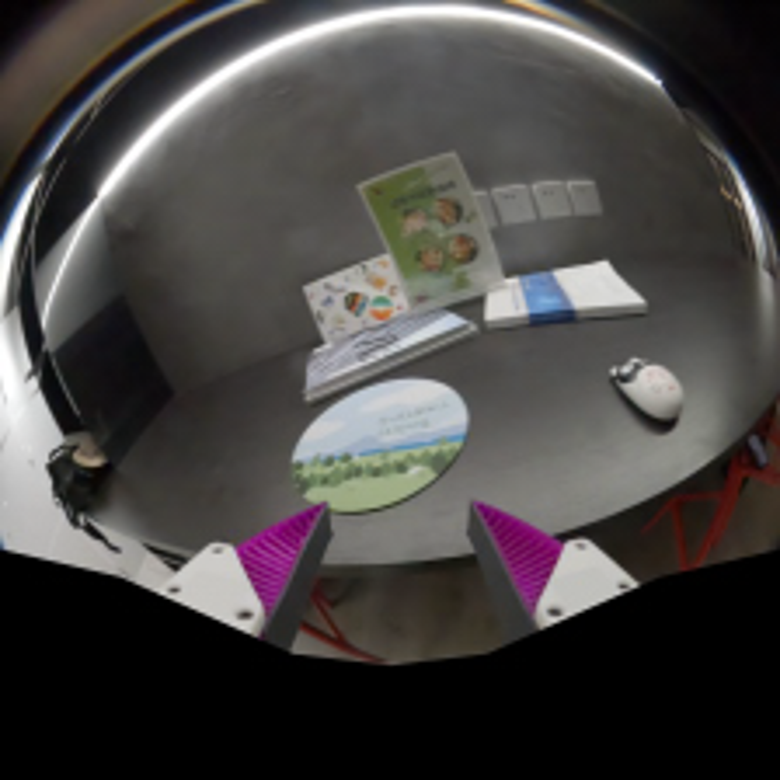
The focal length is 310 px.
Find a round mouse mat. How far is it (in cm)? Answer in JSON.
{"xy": [381, 443], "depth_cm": 33.5}
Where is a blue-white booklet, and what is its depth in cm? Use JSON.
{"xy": [565, 297], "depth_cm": 44.9}
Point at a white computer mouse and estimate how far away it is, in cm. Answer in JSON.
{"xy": [649, 388], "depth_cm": 21.0}
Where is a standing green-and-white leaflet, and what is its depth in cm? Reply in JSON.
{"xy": [433, 228], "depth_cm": 54.9}
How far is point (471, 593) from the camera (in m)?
0.96
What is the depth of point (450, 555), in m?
0.20
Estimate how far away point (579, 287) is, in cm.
46.6
